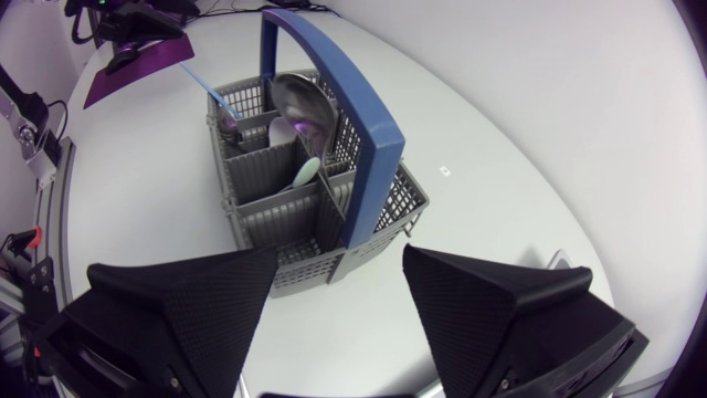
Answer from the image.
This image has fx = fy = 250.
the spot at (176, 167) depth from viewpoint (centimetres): 31.1
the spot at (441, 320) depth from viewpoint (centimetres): 7.2
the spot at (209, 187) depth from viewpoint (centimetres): 30.4
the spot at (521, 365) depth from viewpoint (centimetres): 3.4
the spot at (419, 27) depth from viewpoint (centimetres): 58.0
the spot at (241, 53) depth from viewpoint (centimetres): 52.5
